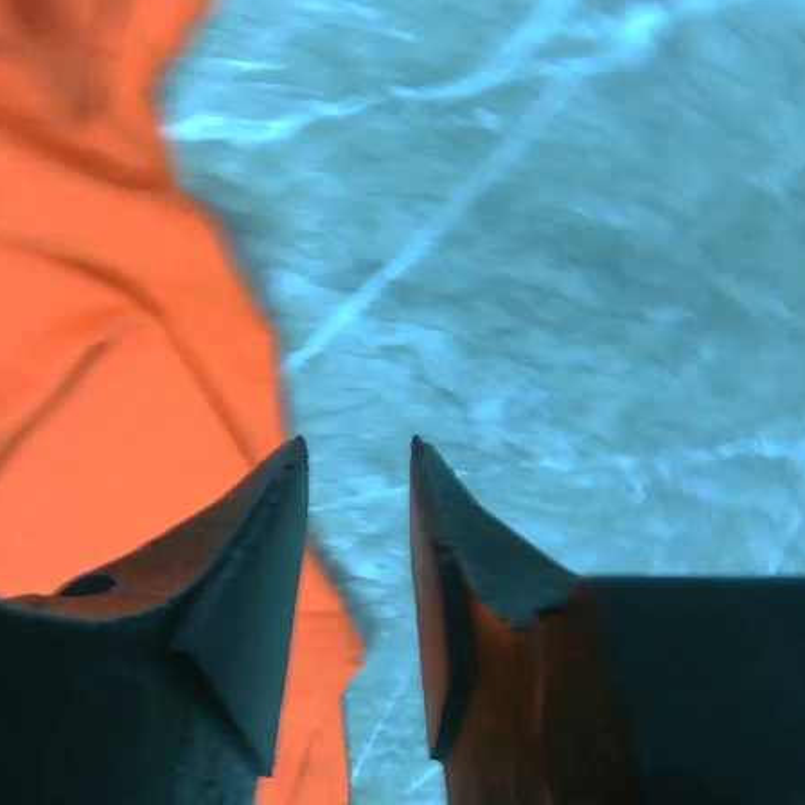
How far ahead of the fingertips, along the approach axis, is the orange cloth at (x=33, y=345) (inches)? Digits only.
2.6
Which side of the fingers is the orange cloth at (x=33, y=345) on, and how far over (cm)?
10.6 to the left
